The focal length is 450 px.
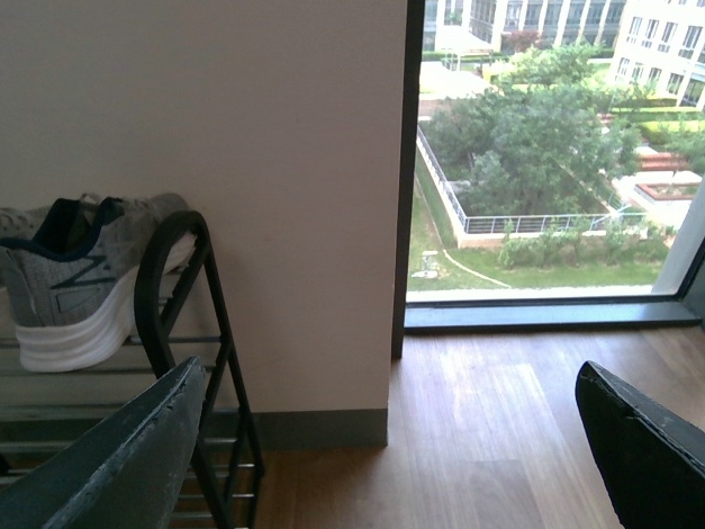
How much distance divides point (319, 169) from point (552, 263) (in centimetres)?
83.8

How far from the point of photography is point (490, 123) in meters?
0.911

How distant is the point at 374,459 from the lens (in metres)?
0.865

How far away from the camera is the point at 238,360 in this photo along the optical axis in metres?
0.695

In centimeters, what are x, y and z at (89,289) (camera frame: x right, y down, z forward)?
(-21.8, 2.1, 36.8)

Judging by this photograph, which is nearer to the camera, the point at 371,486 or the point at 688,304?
the point at 371,486

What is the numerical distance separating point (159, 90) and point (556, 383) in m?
0.957

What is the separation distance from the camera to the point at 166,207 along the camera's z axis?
0.512 metres

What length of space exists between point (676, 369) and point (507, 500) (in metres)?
0.565

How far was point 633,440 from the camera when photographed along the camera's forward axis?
8.0cm

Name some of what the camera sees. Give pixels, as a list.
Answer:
- shoe rack [180,279]
- floor-length window [534,166]

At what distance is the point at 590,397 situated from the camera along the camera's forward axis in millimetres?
93

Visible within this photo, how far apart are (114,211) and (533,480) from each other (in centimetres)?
81.8

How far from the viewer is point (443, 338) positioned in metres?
1.141

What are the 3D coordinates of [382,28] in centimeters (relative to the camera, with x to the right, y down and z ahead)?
(3.1, -24.0, 45.8)

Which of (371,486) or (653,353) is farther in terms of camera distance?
(653,353)

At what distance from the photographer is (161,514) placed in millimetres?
82

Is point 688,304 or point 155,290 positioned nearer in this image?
point 155,290
